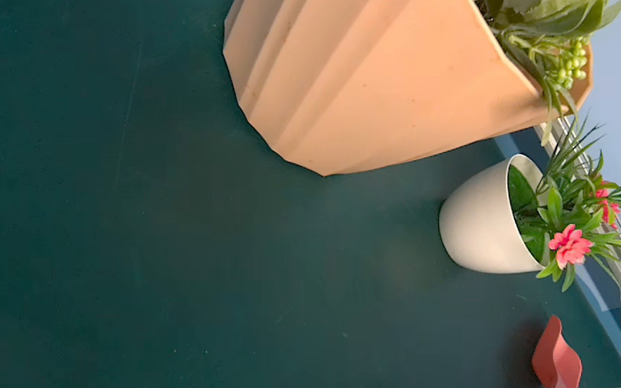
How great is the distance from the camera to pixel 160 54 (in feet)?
0.959

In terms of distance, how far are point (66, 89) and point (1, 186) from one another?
54 millimetres

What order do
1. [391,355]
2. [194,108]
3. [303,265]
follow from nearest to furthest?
[194,108] < [303,265] < [391,355]

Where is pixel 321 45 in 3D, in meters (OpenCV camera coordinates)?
(0.007, -0.071, 0.239)

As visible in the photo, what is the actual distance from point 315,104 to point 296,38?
0.117 ft

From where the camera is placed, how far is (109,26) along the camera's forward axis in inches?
10.87

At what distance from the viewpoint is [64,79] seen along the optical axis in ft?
0.840

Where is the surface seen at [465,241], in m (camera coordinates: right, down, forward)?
(0.135, 0.039, 0.399)

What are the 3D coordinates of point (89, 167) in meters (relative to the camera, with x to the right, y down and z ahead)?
(-0.109, -0.013, 0.255)

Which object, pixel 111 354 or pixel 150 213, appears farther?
pixel 150 213

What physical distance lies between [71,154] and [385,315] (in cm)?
22.9

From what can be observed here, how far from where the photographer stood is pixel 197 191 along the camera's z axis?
28.8 centimetres

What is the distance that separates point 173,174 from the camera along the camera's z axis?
0.281 m

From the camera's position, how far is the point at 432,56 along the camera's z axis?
0.207m

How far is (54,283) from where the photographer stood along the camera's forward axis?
23.4 centimetres

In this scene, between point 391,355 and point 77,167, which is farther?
point 391,355

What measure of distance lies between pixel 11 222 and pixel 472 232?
314 millimetres

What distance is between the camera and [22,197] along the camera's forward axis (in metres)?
0.234

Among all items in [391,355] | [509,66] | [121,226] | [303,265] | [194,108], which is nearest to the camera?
[509,66]

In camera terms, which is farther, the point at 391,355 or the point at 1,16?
the point at 391,355

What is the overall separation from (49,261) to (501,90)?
8.59 inches

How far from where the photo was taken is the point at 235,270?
0.955 feet

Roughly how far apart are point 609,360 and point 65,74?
0.666m
